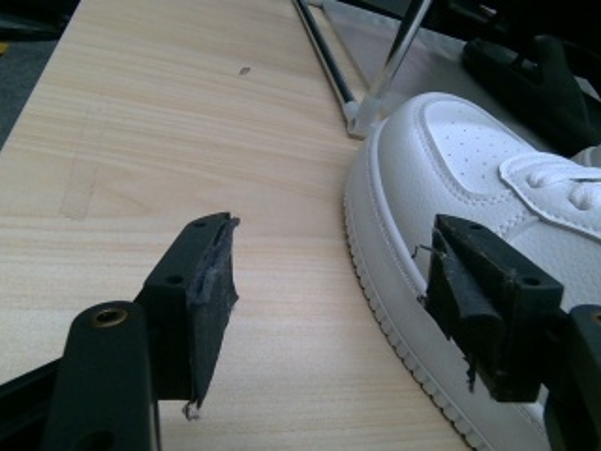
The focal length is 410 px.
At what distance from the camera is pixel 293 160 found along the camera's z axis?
226 millimetres

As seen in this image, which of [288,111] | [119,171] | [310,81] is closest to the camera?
[119,171]

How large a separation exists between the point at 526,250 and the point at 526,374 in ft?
0.220

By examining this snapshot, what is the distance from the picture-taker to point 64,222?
15.2 centimetres

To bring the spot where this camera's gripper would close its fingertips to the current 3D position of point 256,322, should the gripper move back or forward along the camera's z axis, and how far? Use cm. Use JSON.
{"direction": "forward", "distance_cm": 3.5}

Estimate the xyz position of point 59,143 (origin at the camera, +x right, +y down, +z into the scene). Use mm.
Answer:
(-107, -36, 179)

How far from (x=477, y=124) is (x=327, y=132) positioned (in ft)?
0.321

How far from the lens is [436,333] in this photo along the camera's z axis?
5.58 inches

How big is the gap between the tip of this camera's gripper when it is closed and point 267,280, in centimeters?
5.6

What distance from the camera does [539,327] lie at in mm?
71

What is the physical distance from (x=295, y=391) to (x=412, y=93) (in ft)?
0.920

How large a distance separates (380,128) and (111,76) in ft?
0.500

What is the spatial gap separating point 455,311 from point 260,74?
0.247m

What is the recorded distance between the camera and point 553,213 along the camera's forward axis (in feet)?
0.427

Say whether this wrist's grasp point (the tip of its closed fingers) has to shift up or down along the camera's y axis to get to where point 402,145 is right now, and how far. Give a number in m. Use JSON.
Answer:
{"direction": "up", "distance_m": 0.042}

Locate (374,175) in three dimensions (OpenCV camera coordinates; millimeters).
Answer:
(33, -22, 182)

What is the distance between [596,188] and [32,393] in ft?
0.514

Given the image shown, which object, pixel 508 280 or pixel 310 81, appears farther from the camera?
pixel 310 81

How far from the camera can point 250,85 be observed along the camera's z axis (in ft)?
0.890

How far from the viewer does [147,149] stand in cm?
19.4

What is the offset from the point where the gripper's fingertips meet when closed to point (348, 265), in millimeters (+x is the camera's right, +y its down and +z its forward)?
(12, 11, 70)

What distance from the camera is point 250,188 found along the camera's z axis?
0.650 ft

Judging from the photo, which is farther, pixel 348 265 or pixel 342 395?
pixel 348 265

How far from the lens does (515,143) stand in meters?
0.180

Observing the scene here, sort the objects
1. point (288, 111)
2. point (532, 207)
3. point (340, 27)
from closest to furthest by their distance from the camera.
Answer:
point (532, 207) → point (288, 111) → point (340, 27)

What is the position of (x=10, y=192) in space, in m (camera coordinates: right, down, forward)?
(-0.110, -0.012, 0.153)

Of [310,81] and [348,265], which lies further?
[310,81]
